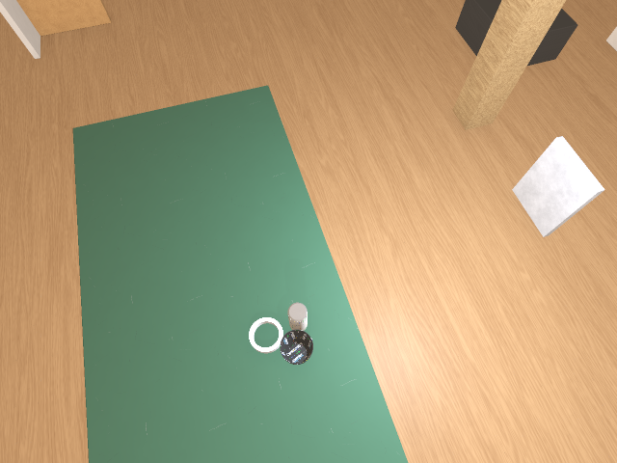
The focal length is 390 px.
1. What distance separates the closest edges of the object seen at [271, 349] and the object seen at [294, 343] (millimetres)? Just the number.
23
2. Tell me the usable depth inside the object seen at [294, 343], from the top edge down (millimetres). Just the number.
106
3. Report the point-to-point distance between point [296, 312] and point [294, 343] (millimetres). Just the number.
137
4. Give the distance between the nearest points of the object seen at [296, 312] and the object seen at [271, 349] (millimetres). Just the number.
24
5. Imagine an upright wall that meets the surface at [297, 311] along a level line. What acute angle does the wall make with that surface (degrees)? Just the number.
90
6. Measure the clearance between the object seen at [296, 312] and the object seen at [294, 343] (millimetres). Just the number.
16
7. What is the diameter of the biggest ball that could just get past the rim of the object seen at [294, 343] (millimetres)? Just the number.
86
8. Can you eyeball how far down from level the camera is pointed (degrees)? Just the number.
63
